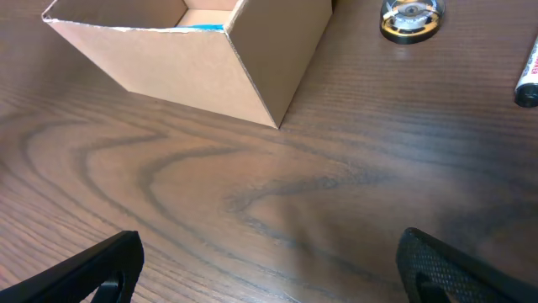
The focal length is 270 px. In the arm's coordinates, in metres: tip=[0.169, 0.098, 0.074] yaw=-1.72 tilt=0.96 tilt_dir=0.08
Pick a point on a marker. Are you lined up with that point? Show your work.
Marker: pixel (527, 85)
Spot straight below the gripper: (310, 271)
Offset right in the image ≈ 0.143 m
Offset up in the image ≈ 0.099 m
Image right, in the arm's axes = (cos(yaw), sin(yaw)) = (cos(-1.72), sin(-1.72)) = (-0.149, -0.989)
Image up, in the arm's axes = (-sin(yaw), cos(yaw)) = (0.989, -0.149)
Move = offset right × image right + offset up × image up = 0.143 × (-0.149, -0.989) + 0.099 × (0.989, -0.149) = (0.077, -0.156) m
Target = tip + move = (0.169, 0.098) + (0.077, -0.156) = (0.246, -0.058) m
Length of the move = √(0.077² + (-0.156)²) = 0.174 m
Lined up (within 0.02 m)? 0.174 ≥ 0.02, so no
